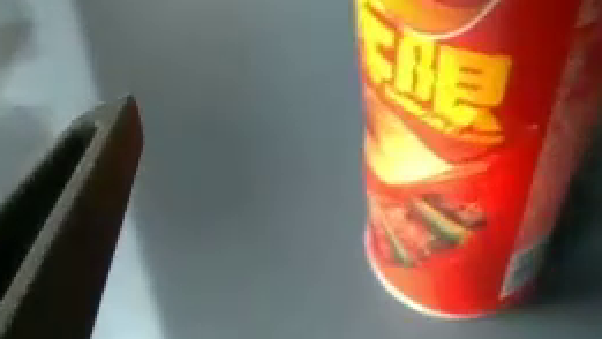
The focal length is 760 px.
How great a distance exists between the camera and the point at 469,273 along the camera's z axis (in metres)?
0.24

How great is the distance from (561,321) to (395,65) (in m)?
0.14

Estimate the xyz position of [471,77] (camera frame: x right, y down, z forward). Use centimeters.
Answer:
(3.8, -2.0, 16.1)

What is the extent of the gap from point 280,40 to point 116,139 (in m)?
0.24

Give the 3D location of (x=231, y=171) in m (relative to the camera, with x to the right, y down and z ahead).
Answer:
(-0.028, 0.001, 0.316)

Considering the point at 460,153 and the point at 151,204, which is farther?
the point at 151,204

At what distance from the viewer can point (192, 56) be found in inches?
13.85

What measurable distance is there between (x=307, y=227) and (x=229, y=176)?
4.1 centimetres

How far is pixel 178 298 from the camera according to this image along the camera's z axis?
0.942 feet

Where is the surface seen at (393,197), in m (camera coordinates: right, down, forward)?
(0.028, 0.008, 0.224)

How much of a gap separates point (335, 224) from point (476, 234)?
0.291ft

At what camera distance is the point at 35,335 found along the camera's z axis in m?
0.09

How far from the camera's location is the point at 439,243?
8.95 inches

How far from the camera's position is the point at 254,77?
0.34 m

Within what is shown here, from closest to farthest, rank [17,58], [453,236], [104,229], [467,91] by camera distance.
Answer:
[104,229] < [467,91] < [453,236] < [17,58]

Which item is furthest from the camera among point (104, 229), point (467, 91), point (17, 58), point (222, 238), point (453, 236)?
point (17, 58)

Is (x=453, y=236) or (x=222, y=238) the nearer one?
(x=453, y=236)

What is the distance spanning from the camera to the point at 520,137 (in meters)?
0.18

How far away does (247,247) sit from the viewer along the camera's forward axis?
0.971 feet

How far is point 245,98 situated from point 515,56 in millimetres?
196

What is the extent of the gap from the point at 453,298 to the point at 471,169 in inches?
3.25

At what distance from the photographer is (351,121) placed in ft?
1.06

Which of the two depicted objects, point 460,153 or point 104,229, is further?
point 460,153
